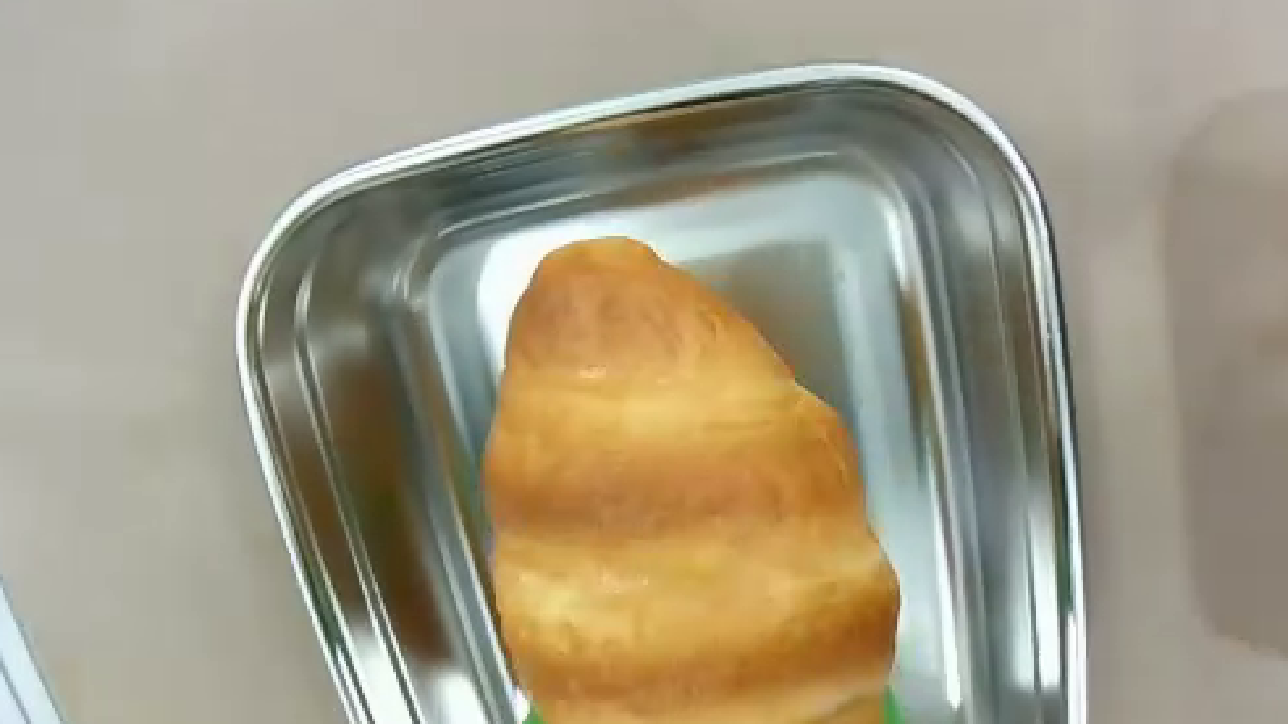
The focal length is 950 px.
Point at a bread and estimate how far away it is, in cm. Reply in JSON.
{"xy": [696, 588], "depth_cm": 10.1}
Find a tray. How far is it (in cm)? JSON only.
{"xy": [853, 203], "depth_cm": 18.0}
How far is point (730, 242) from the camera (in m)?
0.184
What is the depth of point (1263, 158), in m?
0.179
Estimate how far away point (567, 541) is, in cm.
10.4
